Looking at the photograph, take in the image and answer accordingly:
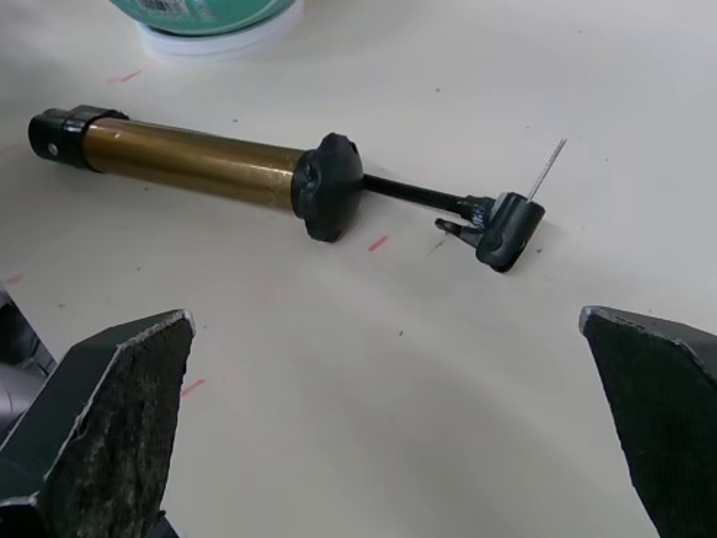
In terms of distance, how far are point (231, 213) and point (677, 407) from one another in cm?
22.7

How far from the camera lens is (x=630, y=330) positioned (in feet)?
0.29

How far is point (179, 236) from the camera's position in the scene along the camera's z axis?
26.6 centimetres

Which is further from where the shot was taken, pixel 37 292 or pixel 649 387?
pixel 37 292

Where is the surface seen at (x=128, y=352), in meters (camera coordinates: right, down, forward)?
(-0.029, 0.011, 0.071)

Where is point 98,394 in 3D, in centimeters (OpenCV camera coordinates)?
(-3.0, 1.4, 6.3)

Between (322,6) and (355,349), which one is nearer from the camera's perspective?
(355,349)

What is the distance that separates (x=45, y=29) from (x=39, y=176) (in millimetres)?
190

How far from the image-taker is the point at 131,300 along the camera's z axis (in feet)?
0.80

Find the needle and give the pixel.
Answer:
(546, 173)

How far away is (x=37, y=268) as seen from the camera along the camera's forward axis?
26.2 centimetres

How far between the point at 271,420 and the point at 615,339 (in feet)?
0.45

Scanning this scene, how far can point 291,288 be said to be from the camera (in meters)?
0.24

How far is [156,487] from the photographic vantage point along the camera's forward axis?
8.0 cm

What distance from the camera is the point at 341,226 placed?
244 mm

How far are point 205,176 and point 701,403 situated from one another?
229mm

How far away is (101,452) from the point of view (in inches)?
2.48

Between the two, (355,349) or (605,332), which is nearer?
(605,332)
